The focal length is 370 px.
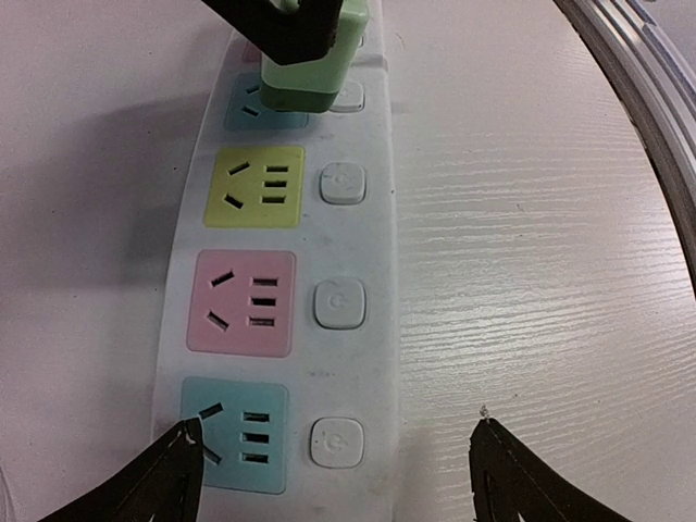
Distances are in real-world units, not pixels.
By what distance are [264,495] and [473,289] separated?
108mm

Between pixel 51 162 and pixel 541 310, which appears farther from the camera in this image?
pixel 51 162

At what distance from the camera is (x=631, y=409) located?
0.122m

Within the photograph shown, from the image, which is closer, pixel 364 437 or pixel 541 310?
pixel 364 437

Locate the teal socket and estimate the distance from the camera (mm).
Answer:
(234,435), 98 mm

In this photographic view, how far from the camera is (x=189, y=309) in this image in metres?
0.112

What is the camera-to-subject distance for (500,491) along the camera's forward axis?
0.074m

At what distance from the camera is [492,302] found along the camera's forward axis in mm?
141

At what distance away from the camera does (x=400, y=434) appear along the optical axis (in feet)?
0.410

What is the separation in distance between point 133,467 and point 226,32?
0.239 m

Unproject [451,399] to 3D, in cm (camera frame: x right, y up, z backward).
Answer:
(4.3, -5.5, -12.9)

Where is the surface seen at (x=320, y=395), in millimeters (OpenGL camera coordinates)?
(-5, -41, -102)

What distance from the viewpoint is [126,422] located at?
126 millimetres

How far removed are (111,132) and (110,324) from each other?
0.112 metres

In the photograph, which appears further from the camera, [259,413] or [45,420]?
[45,420]

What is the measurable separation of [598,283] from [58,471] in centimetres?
26.6

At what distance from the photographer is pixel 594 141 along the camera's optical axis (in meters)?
0.171

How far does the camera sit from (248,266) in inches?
4.58
